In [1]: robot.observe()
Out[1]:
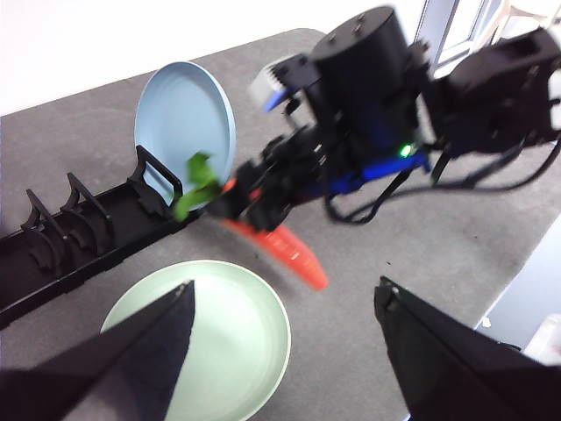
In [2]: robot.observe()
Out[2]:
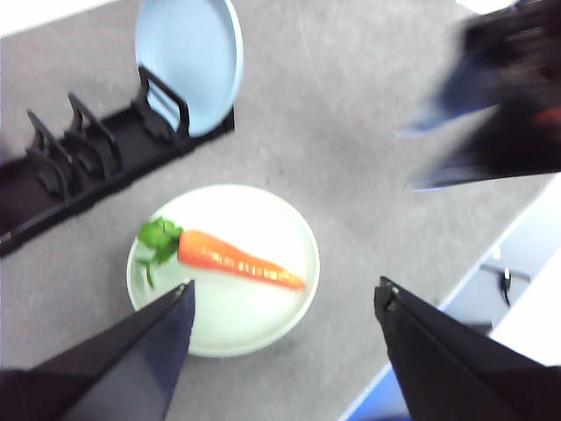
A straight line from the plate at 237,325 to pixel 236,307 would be 2.0 centimetres long.
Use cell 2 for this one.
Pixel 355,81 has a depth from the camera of 65.8 centimetres.
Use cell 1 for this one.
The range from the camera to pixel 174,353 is 11.1 centimetres.
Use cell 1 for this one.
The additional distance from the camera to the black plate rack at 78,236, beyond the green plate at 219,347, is 8.2 centimetres.
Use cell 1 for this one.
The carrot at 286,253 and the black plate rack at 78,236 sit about 27.5 centimetres from each other.
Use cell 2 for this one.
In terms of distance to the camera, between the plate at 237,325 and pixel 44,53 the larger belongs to pixel 44,53.
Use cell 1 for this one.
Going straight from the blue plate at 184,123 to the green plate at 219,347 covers 30.6 centimetres.
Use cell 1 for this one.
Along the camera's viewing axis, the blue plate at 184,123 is 55.8 centimetres out.
